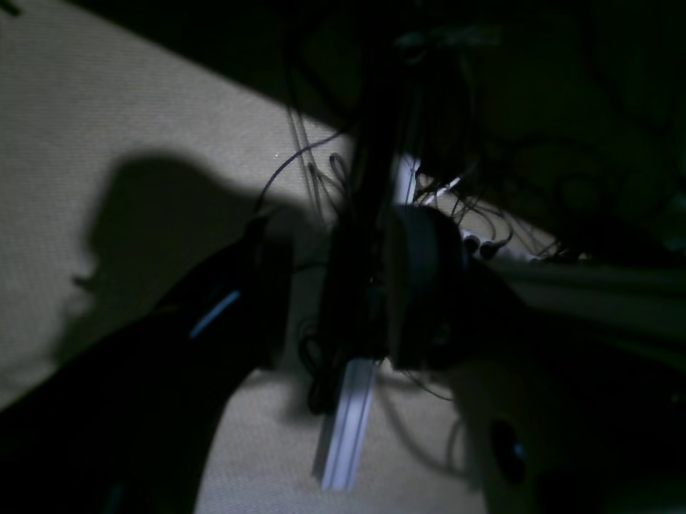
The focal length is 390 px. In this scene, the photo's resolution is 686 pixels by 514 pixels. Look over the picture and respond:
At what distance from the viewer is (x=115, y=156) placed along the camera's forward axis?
143mm

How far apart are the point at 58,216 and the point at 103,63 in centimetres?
5.7

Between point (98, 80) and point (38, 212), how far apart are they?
0.052 metres

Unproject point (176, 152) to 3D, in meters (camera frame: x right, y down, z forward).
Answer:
(-0.063, -0.040, 0.149)

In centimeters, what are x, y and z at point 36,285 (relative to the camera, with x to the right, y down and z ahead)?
(-10.7, 1.0, 13.7)

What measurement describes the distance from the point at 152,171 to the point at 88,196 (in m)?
0.024

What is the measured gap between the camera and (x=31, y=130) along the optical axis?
5.34 inches

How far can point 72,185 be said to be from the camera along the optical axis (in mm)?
139

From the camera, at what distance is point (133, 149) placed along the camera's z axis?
14.5cm

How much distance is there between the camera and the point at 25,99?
135mm

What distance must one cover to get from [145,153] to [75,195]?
1.12 inches

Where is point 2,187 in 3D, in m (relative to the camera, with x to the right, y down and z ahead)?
(-0.116, -0.024, 0.133)

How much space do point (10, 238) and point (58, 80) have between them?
58 mm

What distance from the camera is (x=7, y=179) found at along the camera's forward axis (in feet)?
0.439

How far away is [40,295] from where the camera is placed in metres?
0.137

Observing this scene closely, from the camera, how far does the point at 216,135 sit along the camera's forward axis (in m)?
0.152

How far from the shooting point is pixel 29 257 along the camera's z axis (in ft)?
0.447
